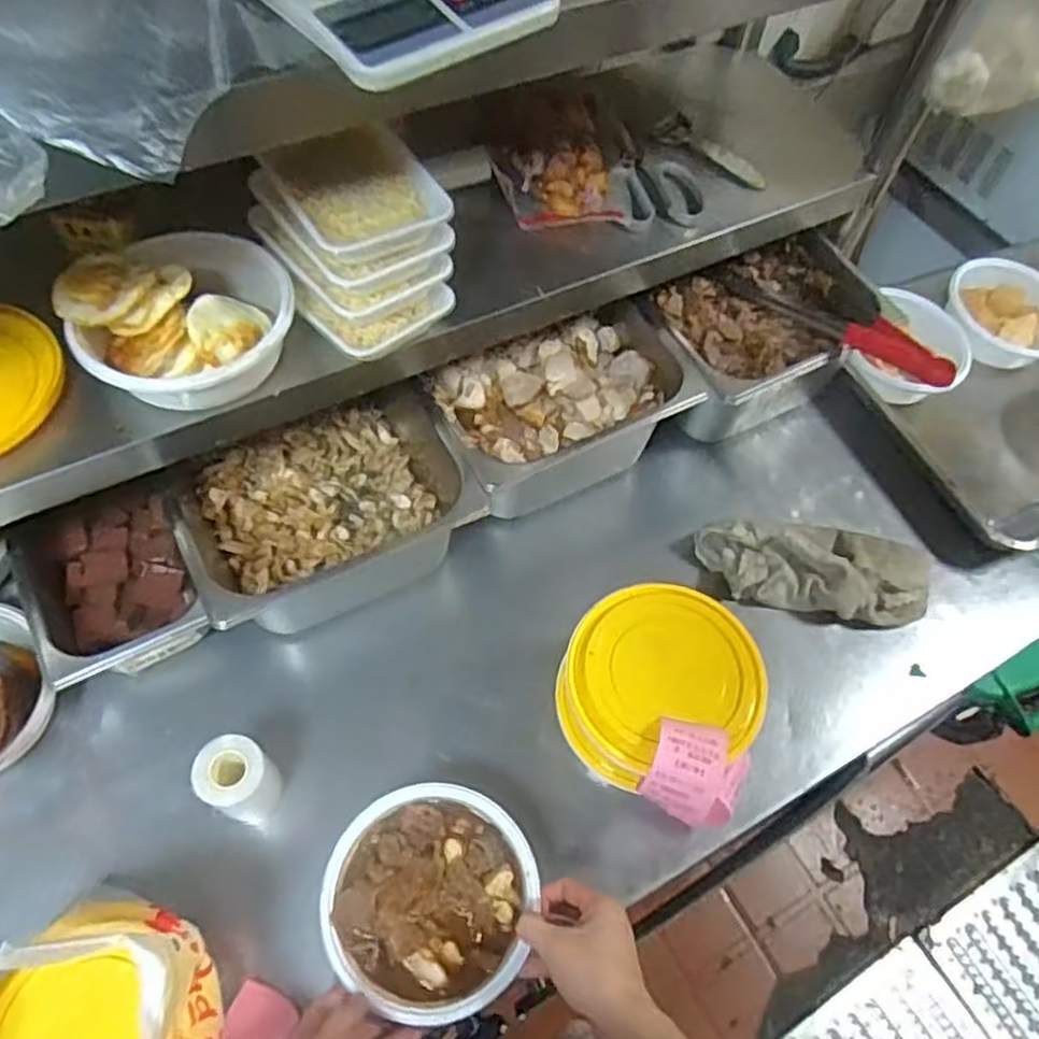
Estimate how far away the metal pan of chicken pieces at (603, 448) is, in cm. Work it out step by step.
Opposite edges: (474, 477), (676, 353)
Actual span ≈ 26.3 cm
Apparent span = √((676 - 474)² + (477 - 353)²) = 237 px
Focal length ≈ 760 px
Distance from the camera = focal length · actual span / apparent span = 760 · 26.3 / 237 = 84.3 cm
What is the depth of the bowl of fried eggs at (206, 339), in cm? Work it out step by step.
Opposite edges: (53, 312), (294, 312)
Actual span ≈ 19.5 cm
Apparent span = 294 - 53 = 241 px
Distance from the camera = focal length · actual span / apparent span = 760 · 19.5 / 241 = 61.5 cm
